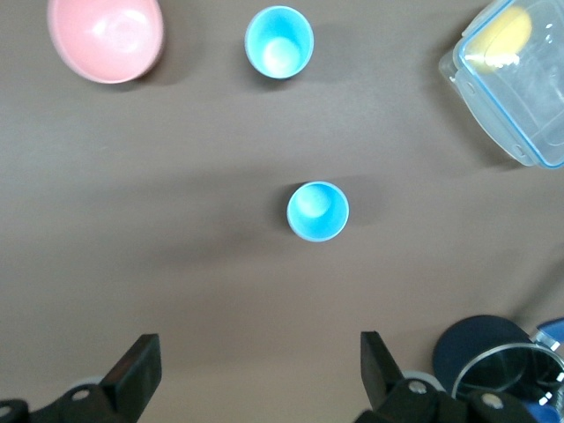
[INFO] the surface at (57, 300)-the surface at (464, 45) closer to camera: surface at (464, 45)
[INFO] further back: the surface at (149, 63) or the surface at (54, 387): surface at (54, 387)
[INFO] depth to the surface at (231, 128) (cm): 48.8
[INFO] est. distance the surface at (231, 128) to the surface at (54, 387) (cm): 55.0
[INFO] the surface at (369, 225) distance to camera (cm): 51.6
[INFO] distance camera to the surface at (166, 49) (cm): 46.6
